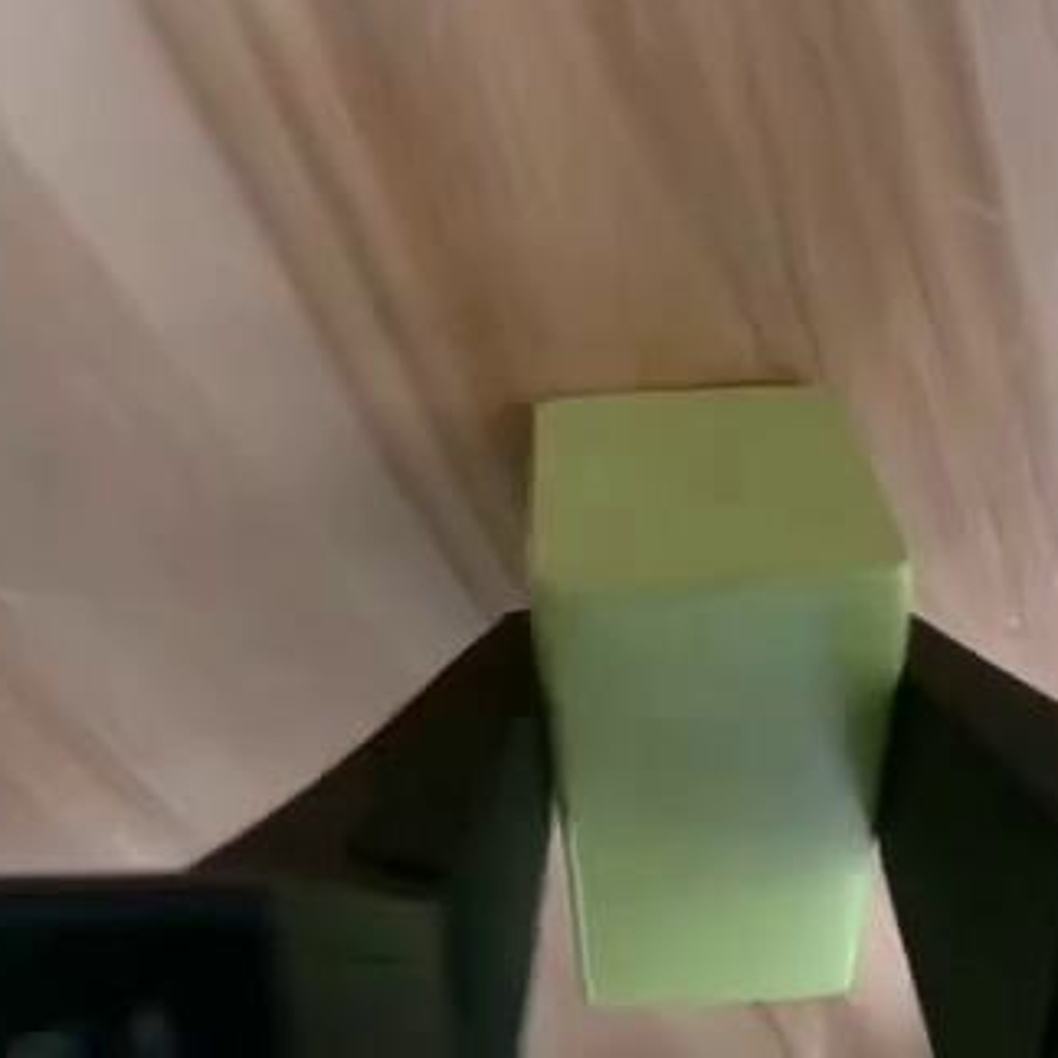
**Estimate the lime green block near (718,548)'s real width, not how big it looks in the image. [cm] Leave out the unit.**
2.8

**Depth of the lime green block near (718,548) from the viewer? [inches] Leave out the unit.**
3.3

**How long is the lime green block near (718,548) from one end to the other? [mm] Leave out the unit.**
61

